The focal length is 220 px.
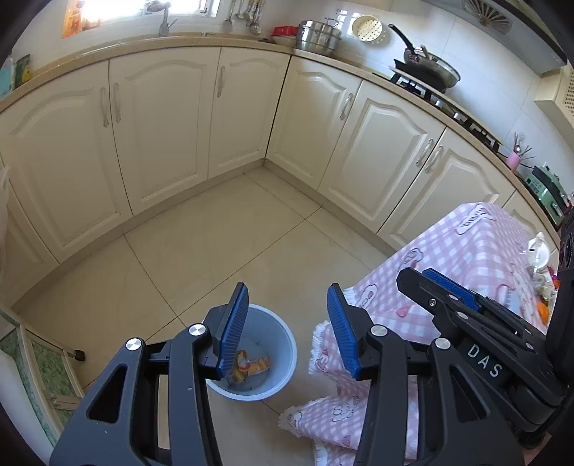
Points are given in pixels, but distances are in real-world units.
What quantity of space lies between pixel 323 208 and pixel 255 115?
2.112 feet

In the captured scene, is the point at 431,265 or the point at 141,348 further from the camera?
the point at 431,265

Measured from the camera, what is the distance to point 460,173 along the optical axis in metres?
0.677

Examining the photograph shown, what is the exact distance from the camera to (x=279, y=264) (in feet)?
3.111

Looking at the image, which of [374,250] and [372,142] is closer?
[372,142]

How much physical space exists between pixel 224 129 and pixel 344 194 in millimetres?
686

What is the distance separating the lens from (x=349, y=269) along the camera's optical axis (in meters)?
1.020

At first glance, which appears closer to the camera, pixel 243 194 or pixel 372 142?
pixel 372 142

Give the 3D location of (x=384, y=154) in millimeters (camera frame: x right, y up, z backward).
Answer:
(433, 352, -878)

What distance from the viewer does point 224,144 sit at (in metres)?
0.994

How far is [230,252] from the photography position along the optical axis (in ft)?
3.039

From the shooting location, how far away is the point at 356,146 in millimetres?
946

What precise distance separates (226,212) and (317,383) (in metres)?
0.862

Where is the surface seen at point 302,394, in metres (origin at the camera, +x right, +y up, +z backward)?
(0.054, -0.548, -0.609)

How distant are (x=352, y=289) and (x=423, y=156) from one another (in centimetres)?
66.3

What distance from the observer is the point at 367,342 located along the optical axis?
0.072 meters

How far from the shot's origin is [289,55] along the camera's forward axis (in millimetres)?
847
